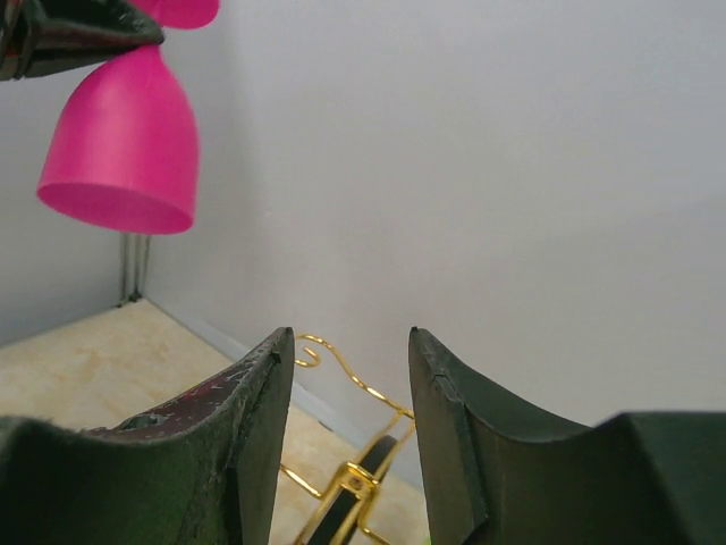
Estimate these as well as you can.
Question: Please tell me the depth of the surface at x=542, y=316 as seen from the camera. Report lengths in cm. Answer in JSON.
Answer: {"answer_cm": 49.3}

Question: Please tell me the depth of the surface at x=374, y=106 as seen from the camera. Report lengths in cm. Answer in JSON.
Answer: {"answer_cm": 52.3}

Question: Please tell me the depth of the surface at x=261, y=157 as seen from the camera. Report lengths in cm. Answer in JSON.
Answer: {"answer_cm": 62.9}

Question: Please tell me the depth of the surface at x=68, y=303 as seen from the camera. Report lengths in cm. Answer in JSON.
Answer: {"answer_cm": 74.7}

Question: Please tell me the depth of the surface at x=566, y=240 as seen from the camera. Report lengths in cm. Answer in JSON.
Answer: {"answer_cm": 45.9}

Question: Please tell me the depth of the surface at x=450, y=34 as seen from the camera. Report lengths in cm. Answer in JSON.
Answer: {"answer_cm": 45.9}

